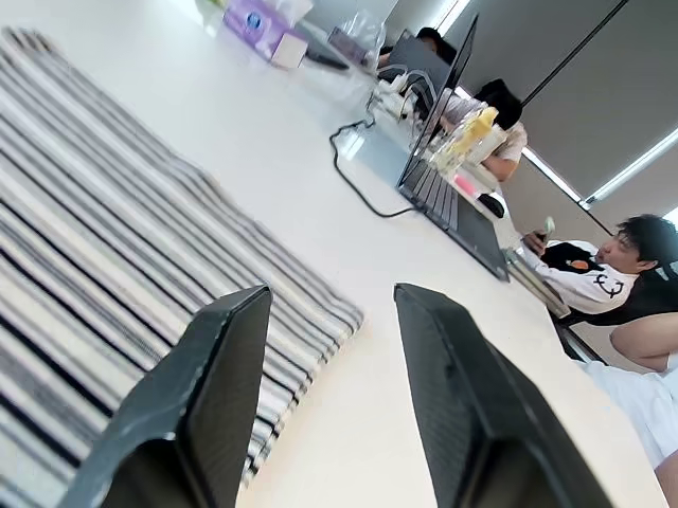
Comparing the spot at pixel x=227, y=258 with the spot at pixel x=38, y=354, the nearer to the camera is the spot at pixel x=38, y=354.
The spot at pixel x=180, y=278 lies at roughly 7.8 inches from the camera.
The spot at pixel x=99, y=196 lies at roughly 8.0 inches from the camera.
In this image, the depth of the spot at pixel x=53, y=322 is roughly 5.6 inches.
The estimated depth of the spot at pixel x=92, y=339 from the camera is 5.8 inches.
